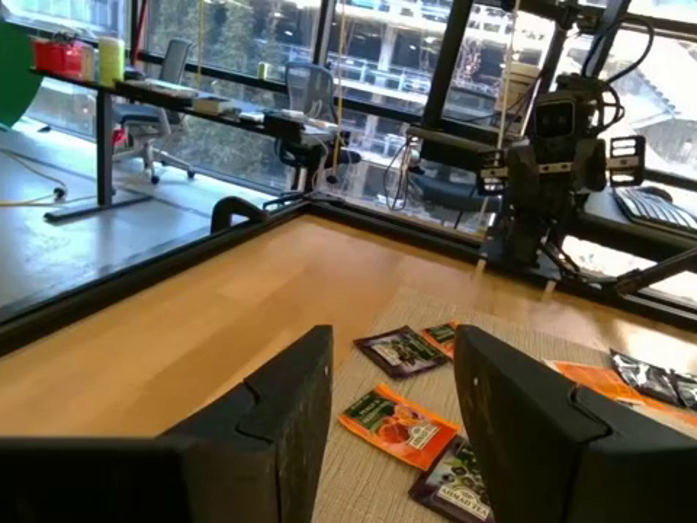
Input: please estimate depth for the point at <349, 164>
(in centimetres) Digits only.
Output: 243.3
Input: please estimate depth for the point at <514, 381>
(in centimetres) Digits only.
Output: 7.6
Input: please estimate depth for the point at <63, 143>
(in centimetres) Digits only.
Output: 371.2
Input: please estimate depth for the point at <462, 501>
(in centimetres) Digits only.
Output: 29.3
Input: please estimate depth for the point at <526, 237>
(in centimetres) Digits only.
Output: 72.2
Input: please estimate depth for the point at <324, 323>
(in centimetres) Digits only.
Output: 48.0
